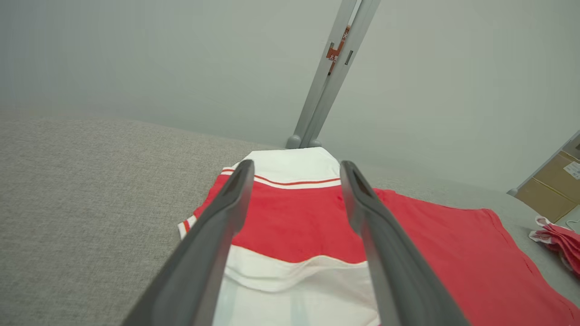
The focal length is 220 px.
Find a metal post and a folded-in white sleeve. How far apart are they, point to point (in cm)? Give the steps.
Metal post: at (329, 87), depth ≈ 58.0 cm
Folded-in white sleeve: at (290, 280), depth ≈ 17.1 cm
Offset in the image plane ≈ 29.7 cm
Depth offset = 58.0 - 17.1 = 40.9 cm
Total distance = √(offset in the image plane² + depth offset²) = √(29.7² + 40.9²) = 50.5 cm
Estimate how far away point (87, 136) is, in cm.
23.5
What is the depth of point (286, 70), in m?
0.541
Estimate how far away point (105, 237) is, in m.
0.156
